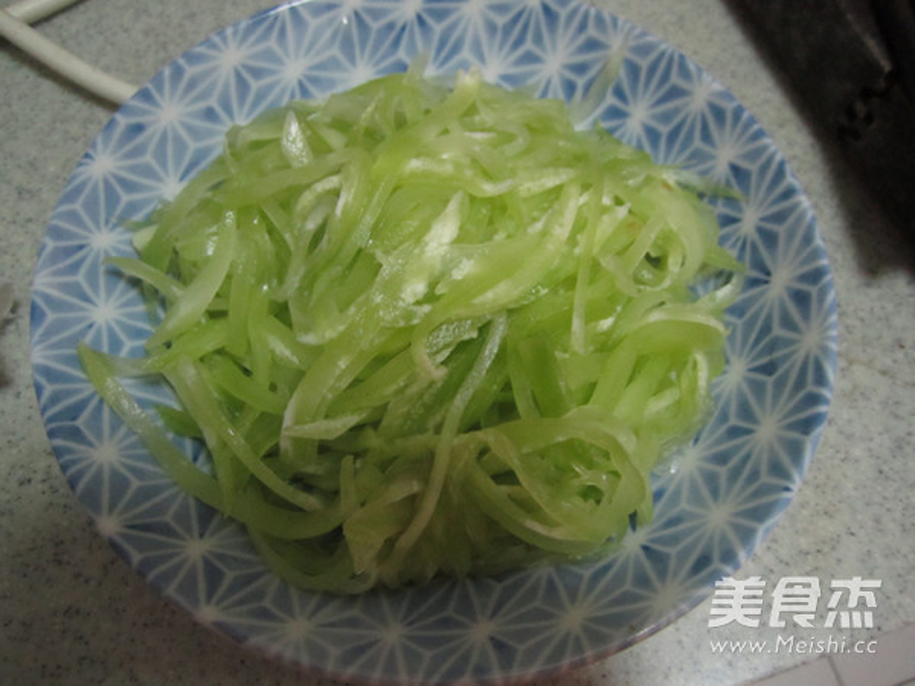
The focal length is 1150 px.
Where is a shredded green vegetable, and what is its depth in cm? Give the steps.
Location: (427, 331)
Endpoints: (84, 359), (734, 294)
Size in the image = √((734 − 84)² + (359 − 294)²) = 653 px
Physical size ≈ 16.0 cm
Depth = focal length × physical size ÷ size in the image = 1150 × 16.0 ÷ 653 = 28.2 cm
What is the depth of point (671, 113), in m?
0.33
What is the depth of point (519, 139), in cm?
30.4
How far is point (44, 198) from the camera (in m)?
0.35
